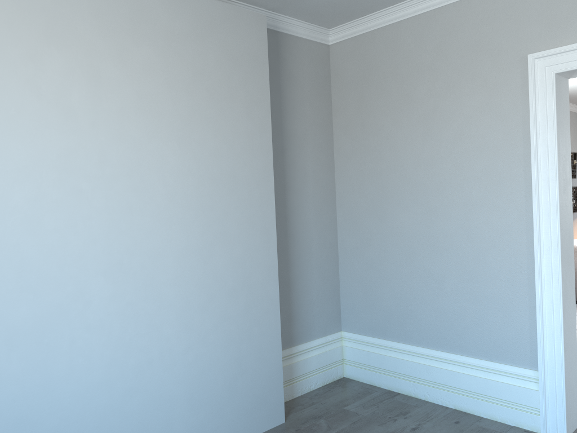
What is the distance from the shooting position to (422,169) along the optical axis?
11.3 ft

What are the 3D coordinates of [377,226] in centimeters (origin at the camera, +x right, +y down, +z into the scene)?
(66, 10, 374)

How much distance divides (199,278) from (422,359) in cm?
172

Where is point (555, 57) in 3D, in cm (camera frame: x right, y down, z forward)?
(149, -87, 278)

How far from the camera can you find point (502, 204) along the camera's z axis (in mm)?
3056

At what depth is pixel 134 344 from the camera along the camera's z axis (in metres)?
2.52

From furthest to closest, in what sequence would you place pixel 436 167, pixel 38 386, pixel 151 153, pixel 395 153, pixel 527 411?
pixel 395 153
pixel 436 167
pixel 527 411
pixel 151 153
pixel 38 386

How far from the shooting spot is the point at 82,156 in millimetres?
2351

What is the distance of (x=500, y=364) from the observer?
3104mm

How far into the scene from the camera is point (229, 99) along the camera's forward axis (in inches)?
116

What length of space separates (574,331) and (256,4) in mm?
2852

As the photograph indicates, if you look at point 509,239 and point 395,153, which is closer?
point 509,239

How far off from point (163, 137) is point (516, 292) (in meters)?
2.25

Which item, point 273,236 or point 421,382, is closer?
point 273,236

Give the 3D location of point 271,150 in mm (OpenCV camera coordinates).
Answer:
(-109, -400, 3172)

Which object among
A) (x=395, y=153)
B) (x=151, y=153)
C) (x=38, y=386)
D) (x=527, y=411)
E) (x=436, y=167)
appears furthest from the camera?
(x=395, y=153)

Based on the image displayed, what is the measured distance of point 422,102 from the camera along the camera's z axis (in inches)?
134

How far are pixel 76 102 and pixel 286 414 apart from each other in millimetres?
2332

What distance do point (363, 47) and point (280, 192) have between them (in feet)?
4.15

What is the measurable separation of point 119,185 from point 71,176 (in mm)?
231

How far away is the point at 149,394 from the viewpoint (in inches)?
101

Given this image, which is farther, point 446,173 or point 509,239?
point 446,173

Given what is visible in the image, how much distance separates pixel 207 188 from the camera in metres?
2.83
